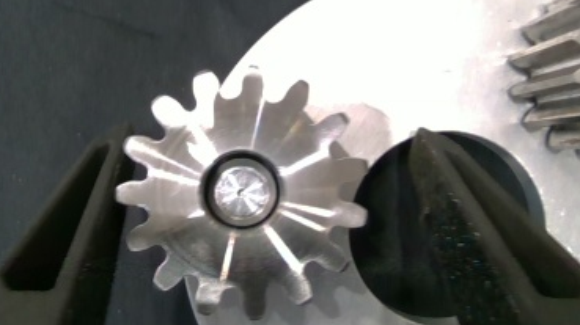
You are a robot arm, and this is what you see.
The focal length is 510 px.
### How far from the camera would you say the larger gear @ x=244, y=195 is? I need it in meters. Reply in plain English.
The larger gear @ x=244, y=195 is at a depth of 0.099 m.

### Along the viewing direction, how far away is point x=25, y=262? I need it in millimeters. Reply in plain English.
The z-distance from the camera to point x=25, y=262 is 80 mm.

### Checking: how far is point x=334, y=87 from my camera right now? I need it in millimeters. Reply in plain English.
Point x=334, y=87 has a depth from the camera of 129 mm.

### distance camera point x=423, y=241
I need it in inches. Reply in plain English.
Looking through the camera, point x=423, y=241 is about 5.6 in away.

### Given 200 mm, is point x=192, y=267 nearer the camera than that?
Yes.

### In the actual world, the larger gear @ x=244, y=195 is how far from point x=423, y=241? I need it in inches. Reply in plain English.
The direct distance between the larger gear @ x=244, y=195 and point x=423, y=241 works out to 2.5 in.

